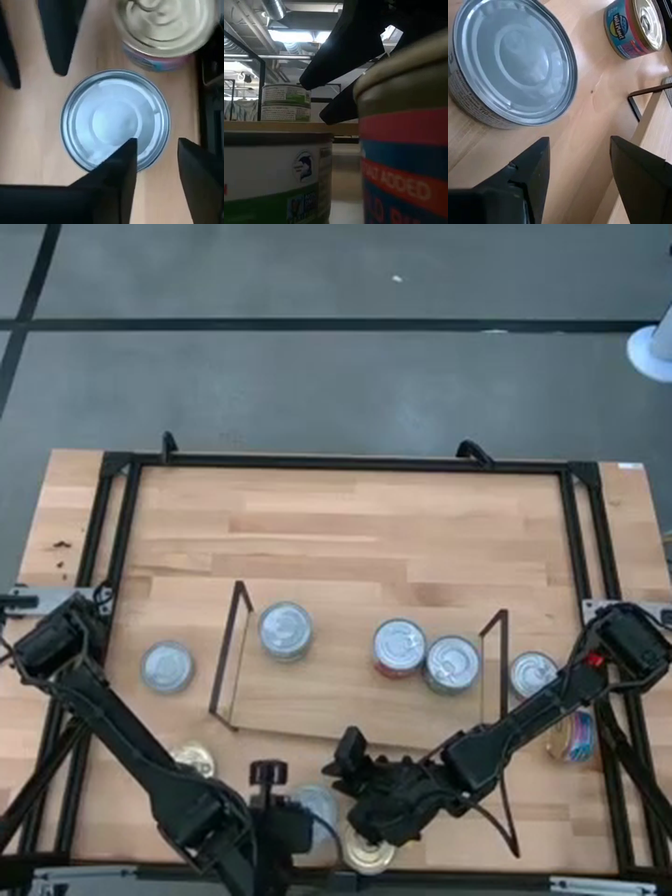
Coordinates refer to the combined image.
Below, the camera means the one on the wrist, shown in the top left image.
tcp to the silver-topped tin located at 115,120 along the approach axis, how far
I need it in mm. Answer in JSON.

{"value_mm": 37}

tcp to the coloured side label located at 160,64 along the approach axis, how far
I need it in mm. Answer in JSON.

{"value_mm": 74}

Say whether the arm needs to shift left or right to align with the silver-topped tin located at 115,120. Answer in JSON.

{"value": "left"}

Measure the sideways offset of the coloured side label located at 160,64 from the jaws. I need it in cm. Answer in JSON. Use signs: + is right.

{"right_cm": 1.1}

